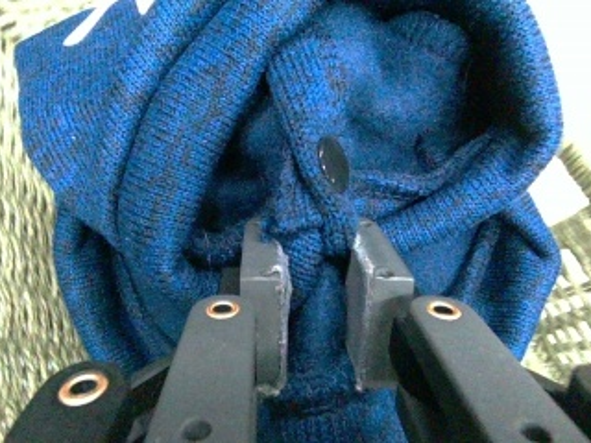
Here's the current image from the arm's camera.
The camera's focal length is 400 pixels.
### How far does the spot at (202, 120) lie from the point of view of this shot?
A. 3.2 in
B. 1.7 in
A. 3.2 in

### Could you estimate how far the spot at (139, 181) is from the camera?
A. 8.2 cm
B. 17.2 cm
A. 8.2 cm

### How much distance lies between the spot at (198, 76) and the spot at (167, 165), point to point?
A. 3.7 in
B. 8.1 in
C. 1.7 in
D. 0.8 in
D. 0.8 in

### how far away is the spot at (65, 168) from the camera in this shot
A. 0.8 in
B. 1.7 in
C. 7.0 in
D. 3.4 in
D. 3.4 in

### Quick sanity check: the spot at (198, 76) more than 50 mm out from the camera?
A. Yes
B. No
A. Yes

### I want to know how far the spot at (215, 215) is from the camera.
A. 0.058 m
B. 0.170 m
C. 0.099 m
C. 0.099 m

